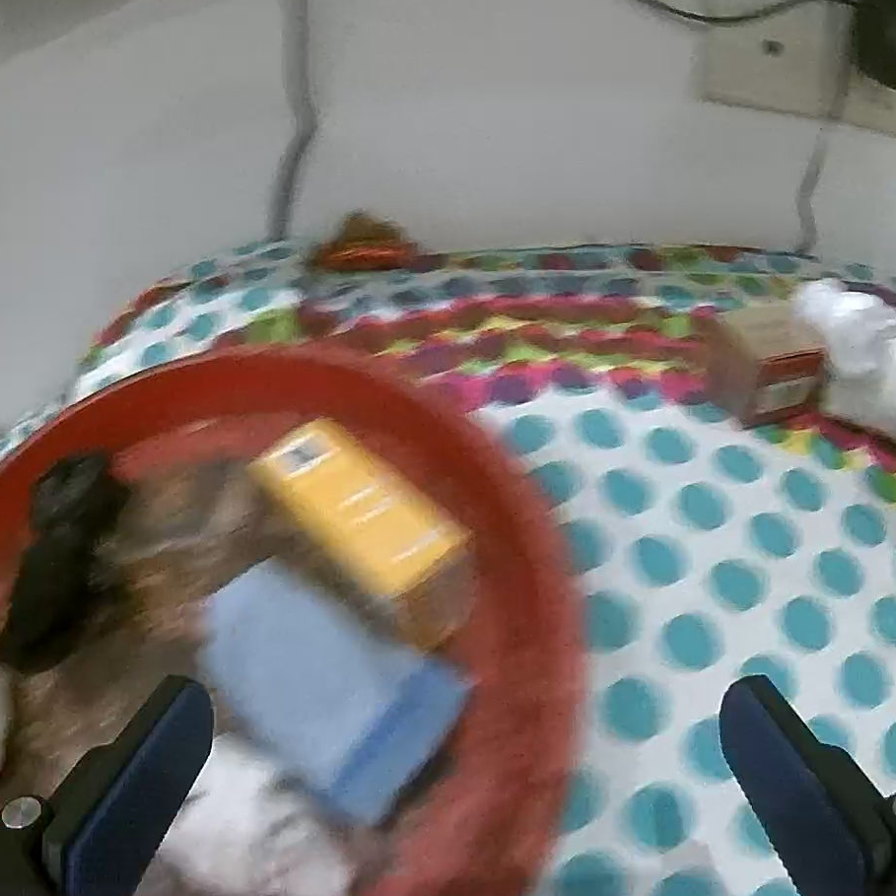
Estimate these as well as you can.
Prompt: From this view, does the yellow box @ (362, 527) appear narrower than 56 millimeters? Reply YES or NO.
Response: YES

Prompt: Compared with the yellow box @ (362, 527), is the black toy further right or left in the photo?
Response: left

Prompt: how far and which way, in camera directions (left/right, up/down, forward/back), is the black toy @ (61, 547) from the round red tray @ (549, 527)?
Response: 214 millimeters to the left, 11 millimeters down, 25 millimeters forward

